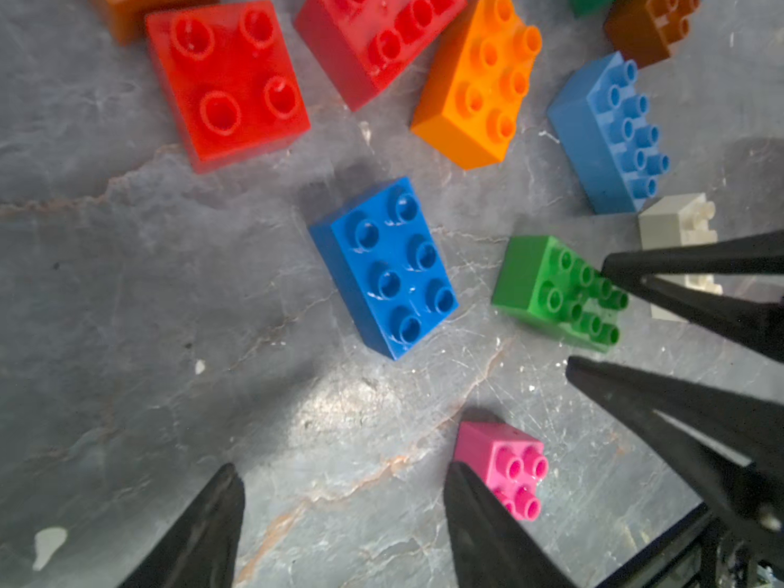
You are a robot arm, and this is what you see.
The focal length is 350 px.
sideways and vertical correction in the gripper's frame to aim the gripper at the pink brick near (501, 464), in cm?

right by 6.3 cm; down by 3.7 cm

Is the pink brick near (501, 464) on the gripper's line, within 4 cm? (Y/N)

N

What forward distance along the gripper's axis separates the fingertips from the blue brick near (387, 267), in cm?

approx. 3.6 cm

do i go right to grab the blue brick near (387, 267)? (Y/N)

Y

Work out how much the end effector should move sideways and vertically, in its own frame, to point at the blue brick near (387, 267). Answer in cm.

right by 1.4 cm; up by 4.1 cm

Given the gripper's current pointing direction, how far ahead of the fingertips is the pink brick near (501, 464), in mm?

approx. 30 mm

